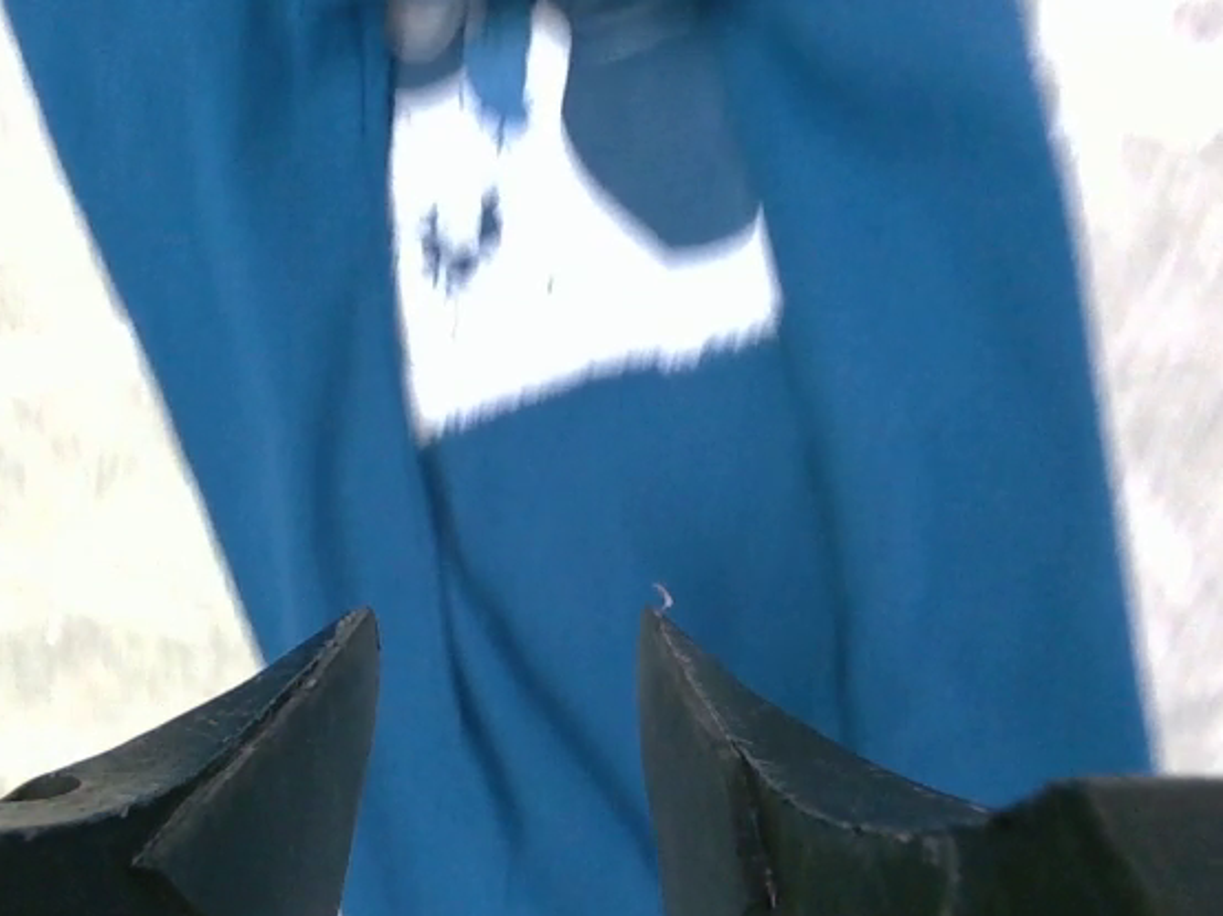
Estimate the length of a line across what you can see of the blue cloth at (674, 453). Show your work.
Real size ≈ 24.9 cm
Opposite edges: (227, 556), (1086, 360)
Size in pixels = sqrt((1086 - 227)^2 + (556 - 360)^2) = 881 px
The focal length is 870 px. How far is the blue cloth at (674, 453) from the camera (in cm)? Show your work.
Depth = focal length * real size / size in pixels = 870 * 24.9 / 881 = 24.6 cm
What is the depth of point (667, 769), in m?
0.110
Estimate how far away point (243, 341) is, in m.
0.247
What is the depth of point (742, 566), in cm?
25.4
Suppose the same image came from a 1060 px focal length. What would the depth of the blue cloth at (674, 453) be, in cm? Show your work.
Depth = focal length * real size / size in pixels = 1060 * 24.9 / 881 = 30.0 cm
